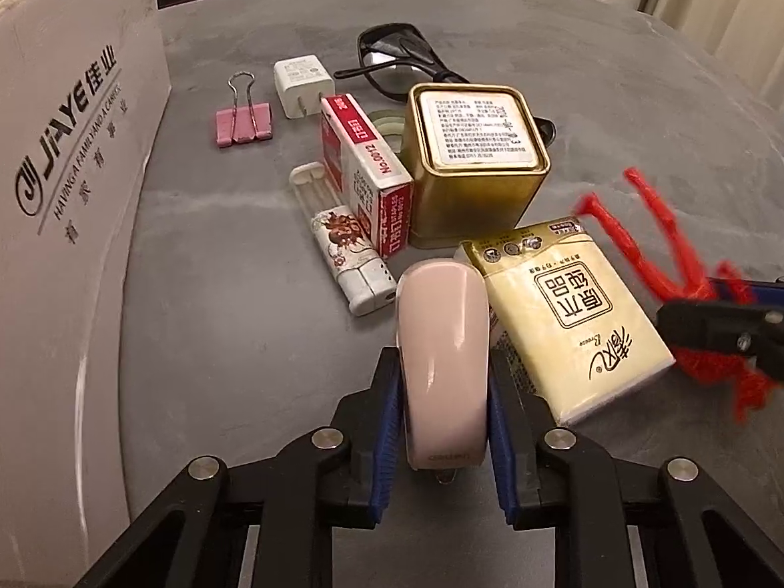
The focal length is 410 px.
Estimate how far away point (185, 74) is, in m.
0.252
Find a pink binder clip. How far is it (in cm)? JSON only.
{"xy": [242, 122], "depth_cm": 20.1}
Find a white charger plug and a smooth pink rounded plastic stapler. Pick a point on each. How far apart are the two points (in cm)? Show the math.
White charger plug: pixel (303, 85), depth ≈ 21.1 cm
Smooth pink rounded plastic stapler: pixel (442, 362), depth ≈ 9.9 cm
Gap across the image ≈ 14.6 cm
Depth gap = 21.1 − 9.9 = 11.2 cm
Distance = √(gap across the image² + depth gap²) = √(14.6² + 11.2²) = 18.4 cm
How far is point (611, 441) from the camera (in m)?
0.130
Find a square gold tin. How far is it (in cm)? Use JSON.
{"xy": [475, 162], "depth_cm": 13.7}
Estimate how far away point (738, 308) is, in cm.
11.4
